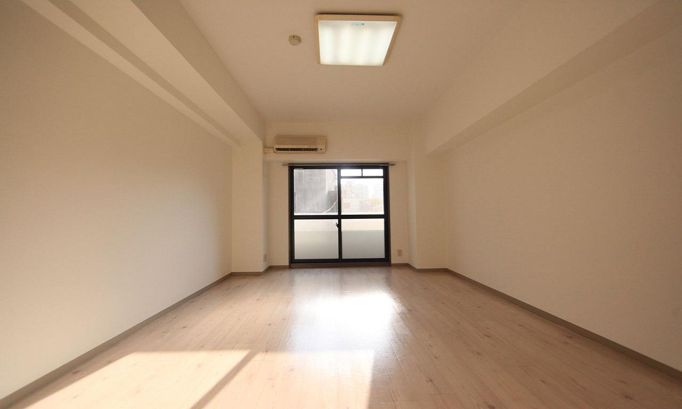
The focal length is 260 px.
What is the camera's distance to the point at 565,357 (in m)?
1.85

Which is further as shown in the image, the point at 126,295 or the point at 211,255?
the point at 211,255

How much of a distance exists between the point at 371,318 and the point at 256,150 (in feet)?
11.7

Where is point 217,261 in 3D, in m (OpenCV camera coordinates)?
(-1.98, 0.91, 4.10)

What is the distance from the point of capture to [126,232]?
229cm

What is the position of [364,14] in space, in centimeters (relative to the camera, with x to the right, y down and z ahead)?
(22, -176, 238)

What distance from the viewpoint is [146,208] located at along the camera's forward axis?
256 centimetres

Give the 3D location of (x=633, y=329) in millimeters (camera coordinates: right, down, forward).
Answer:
(2068, 888, 1817)

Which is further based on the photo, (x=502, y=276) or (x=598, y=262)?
(x=502, y=276)

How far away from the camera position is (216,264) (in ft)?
13.3

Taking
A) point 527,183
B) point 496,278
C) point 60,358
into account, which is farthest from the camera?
point 496,278

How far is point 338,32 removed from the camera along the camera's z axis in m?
2.55

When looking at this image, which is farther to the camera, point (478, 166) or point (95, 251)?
point (478, 166)

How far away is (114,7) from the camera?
1.64m

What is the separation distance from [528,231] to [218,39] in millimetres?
3889

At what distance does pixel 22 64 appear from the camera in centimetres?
155

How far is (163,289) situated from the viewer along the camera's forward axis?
109 inches

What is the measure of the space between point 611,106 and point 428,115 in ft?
9.17

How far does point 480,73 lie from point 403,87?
1.07 meters

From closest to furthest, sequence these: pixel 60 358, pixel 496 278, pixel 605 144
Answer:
pixel 60 358
pixel 605 144
pixel 496 278

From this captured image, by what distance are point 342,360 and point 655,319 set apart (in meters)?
2.11

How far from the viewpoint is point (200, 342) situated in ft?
7.16

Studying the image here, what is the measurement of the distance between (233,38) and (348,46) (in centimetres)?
120
